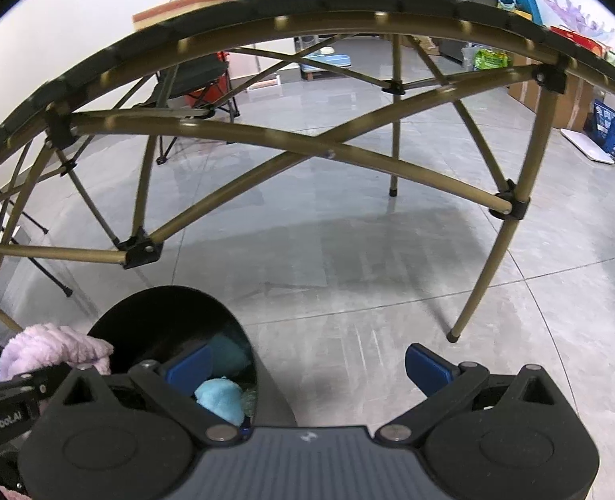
Estimate the camera's range to the surface at [402, 319]. Measure in inches. -> 20.1
What's the as-the-crow-flies distance from the surface at [445, 330] to the surface at [352, 287]? Measure in inches. -> 7.8
How far is the surface at [133, 68] from me, looking through this camera? Measure in inches. -> 5.4
The surface at [80, 245] is how far from the camera? Measure in inches. -> 31.2
How far off is the surface at [378, 112] from the surface at [402, 319]? Measure in inches. -> 16.0
